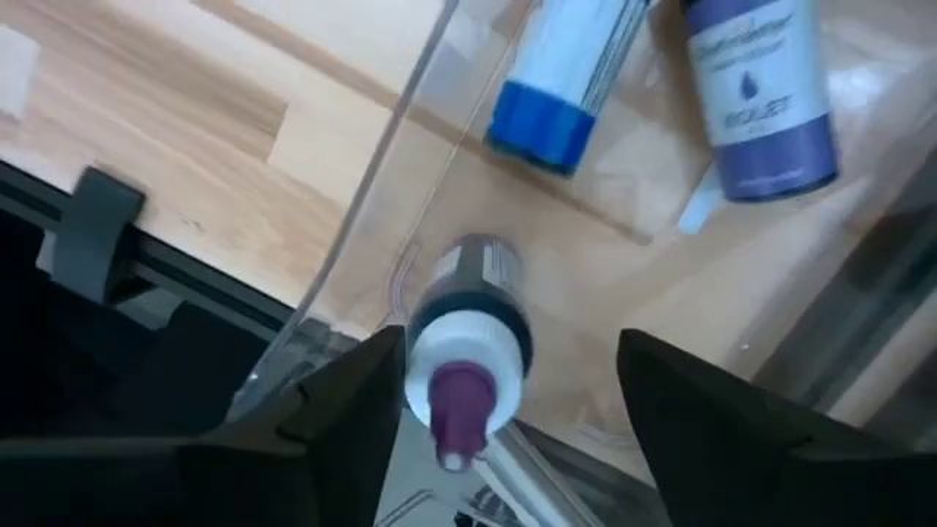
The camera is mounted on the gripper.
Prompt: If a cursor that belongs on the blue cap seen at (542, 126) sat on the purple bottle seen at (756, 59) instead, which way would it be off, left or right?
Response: Right.

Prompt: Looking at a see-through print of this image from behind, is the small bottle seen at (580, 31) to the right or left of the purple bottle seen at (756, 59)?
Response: Right.

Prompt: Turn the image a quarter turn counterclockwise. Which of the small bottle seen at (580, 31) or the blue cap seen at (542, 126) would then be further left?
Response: The small bottle.

